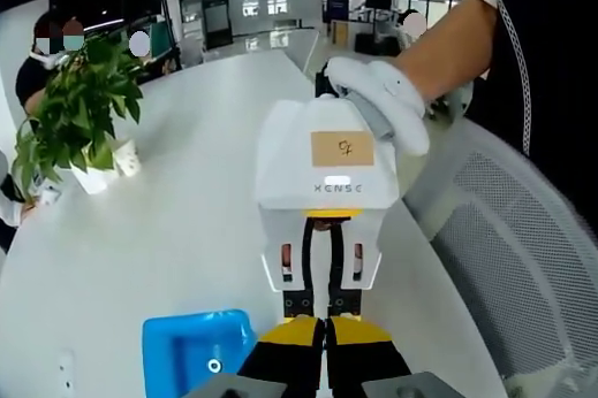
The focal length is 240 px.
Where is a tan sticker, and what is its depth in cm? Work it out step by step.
Position in the image: (349, 148)
Edges: (312, 148), (372, 148)
Apparent span = 372 - 312 = 60 px
Actual span ≈ 2.5 cm
Depth = focal length × actual span / apparent span = 240 × 2.5 / 60 = 10.0 cm
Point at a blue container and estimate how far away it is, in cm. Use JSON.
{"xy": [188, 347], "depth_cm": 21.2}
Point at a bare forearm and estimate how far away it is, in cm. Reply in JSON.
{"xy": [452, 45], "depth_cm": 18.6}
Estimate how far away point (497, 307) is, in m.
0.235
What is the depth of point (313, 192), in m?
0.100
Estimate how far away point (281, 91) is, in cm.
70.9
